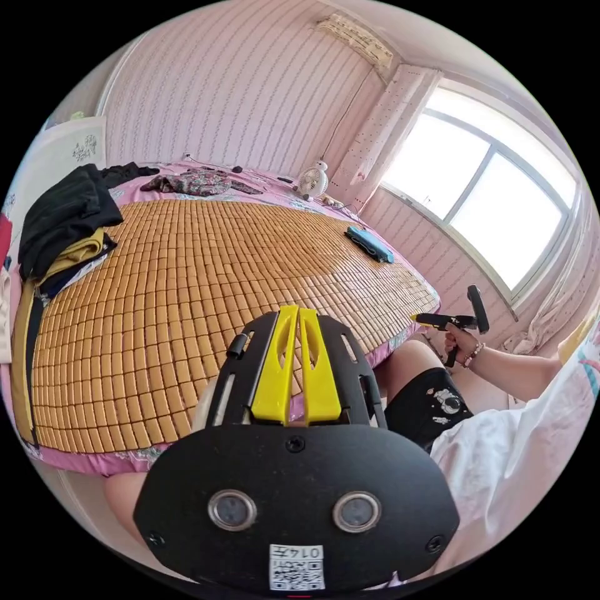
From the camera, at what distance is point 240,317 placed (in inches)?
14.60

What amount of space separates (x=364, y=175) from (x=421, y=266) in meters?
1.293

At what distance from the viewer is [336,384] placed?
71 millimetres

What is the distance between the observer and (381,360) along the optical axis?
0.506 m

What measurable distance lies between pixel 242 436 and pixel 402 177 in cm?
251.8

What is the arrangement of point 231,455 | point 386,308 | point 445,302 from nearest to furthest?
point 231,455 < point 386,308 < point 445,302

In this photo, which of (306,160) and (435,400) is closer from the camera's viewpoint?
(435,400)

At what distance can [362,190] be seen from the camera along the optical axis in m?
1.797

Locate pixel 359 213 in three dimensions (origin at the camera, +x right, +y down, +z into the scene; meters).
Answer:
(0.672, -1.108, 1.898)

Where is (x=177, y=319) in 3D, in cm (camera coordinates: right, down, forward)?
(-25.3, 2.8, 30.2)

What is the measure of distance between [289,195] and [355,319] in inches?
44.59

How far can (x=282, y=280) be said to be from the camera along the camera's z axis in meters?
0.504

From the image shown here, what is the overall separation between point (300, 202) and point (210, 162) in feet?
3.839

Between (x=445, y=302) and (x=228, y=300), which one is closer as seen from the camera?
(x=228, y=300)

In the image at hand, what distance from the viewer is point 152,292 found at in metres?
0.306

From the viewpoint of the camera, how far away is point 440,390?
316 mm

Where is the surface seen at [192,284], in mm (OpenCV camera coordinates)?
(-264, -51, 370)

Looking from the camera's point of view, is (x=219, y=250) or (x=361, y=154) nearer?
(x=219, y=250)

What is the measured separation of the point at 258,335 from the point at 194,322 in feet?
0.976

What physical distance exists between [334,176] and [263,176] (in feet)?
3.814

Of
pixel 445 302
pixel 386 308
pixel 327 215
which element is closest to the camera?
pixel 386 308

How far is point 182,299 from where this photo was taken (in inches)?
13.09

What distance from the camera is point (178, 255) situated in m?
0.408
